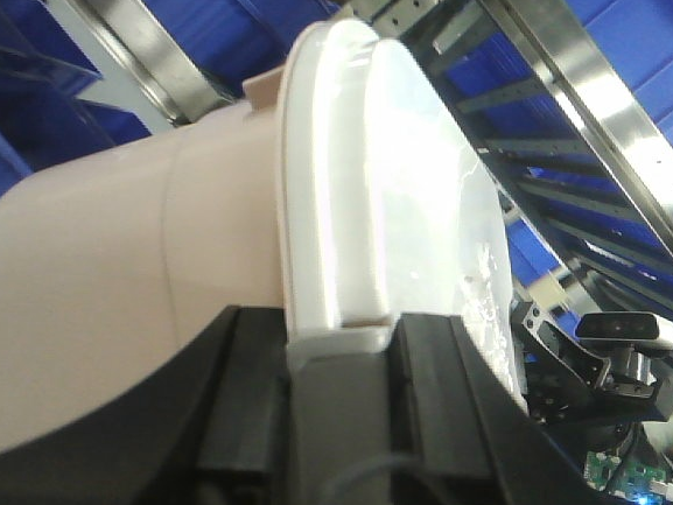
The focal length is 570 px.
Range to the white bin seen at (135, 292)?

13.7 cm

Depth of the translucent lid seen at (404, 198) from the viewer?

13.2 cm

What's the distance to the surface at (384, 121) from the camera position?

11.9 cm

